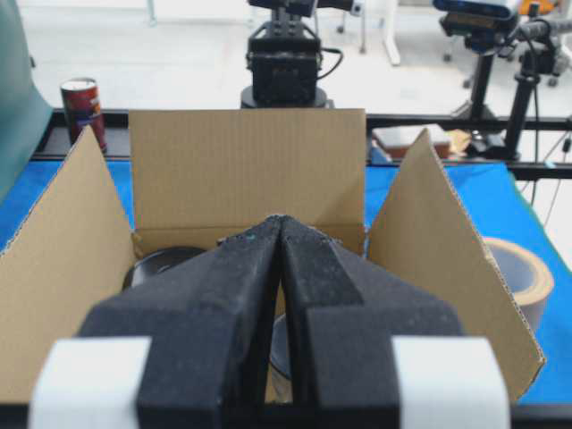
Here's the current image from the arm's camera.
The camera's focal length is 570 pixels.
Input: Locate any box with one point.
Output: (246, 164)
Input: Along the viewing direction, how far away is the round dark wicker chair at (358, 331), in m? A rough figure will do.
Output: Not in view.
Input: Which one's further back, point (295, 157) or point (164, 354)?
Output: Point (295, 157).
